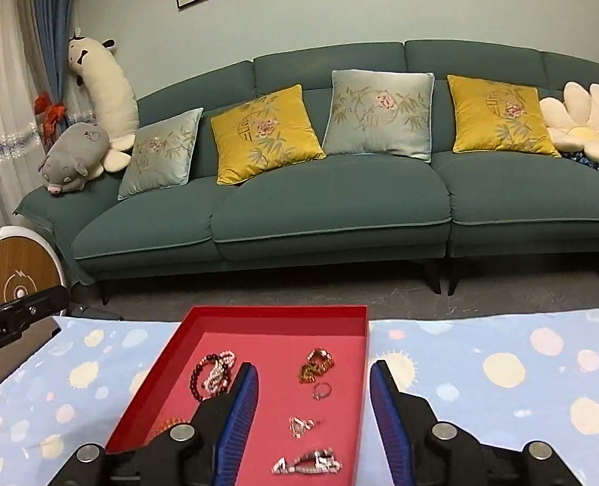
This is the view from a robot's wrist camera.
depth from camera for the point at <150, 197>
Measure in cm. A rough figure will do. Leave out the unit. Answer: 125
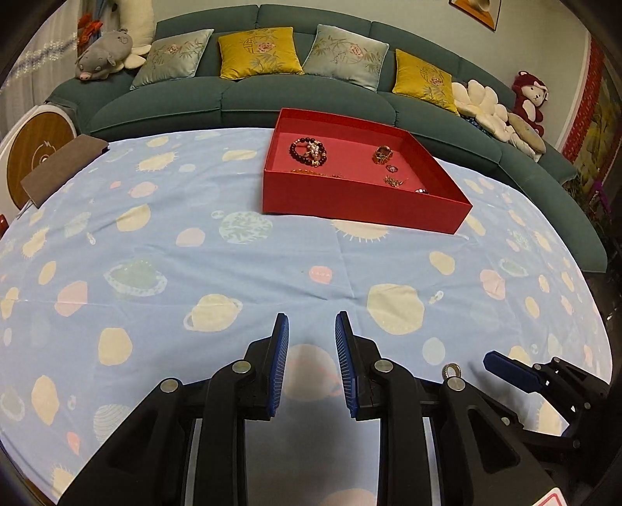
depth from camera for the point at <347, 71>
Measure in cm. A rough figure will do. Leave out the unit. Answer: 95
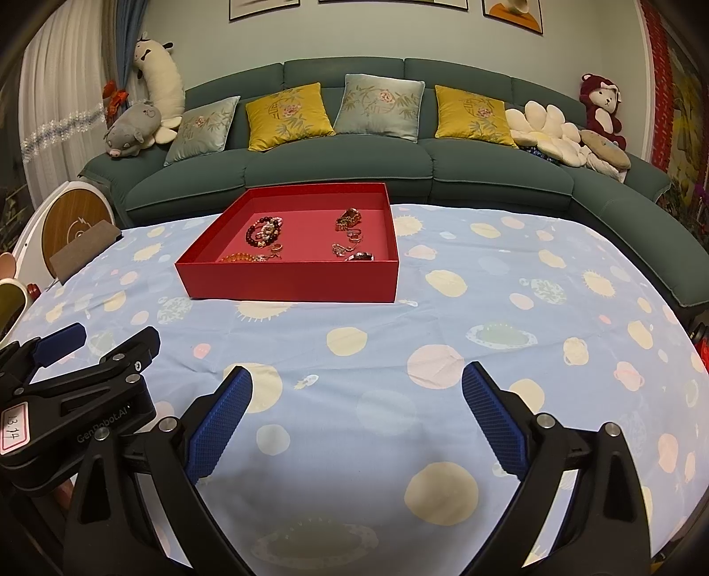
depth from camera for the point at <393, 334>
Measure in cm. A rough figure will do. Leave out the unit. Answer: 24
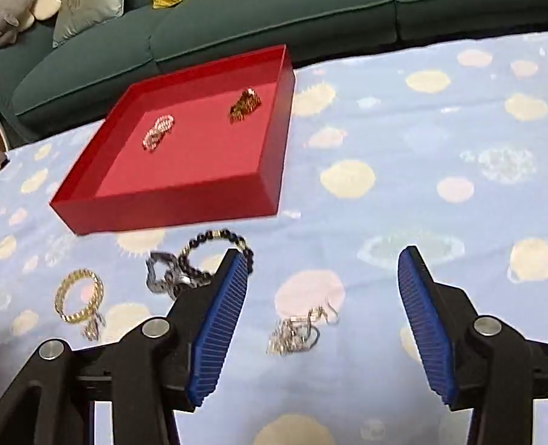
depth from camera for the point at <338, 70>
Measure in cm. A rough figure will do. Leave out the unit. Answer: 43
